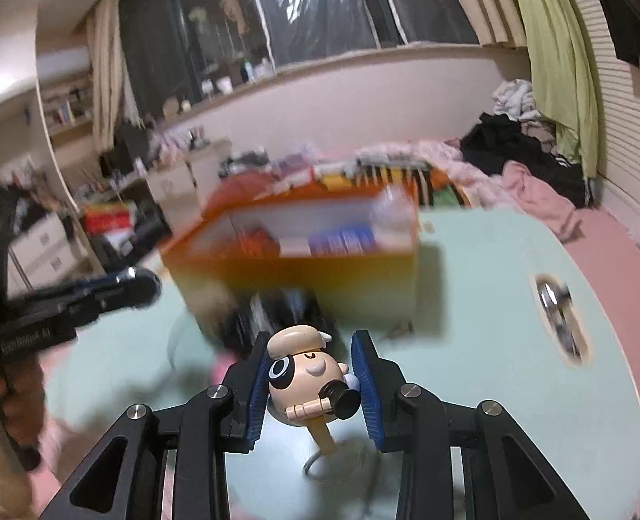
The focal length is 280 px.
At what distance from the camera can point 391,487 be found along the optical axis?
100 millimetres

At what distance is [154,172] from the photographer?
1331 mm

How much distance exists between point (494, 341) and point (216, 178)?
1.59 m

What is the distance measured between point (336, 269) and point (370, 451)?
115mm

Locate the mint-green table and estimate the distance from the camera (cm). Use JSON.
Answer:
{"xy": [490, 322], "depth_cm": 17.2}

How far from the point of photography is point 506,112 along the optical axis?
3.075ft

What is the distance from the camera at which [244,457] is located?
12.8 cm

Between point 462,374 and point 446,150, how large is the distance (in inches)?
37.45

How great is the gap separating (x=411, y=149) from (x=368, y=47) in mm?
749

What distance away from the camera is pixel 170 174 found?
1.30m

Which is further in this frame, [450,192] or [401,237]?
[450,192]

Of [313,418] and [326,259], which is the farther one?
[326,259]

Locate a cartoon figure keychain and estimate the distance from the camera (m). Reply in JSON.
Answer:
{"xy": [308, 378], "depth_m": 0.085}

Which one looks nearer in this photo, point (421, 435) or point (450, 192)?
point (421, 435)

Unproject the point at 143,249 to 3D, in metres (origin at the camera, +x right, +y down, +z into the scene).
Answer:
(-1.081, -0.071, 1.444)

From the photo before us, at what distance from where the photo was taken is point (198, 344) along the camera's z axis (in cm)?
22.0

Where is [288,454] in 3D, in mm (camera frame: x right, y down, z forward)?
(-17, 111, 128)

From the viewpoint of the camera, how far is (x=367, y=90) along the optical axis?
1.19 meters

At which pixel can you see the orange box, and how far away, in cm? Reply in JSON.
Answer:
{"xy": [303, 273], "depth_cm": 19.1}

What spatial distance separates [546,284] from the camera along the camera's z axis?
0.592 feet
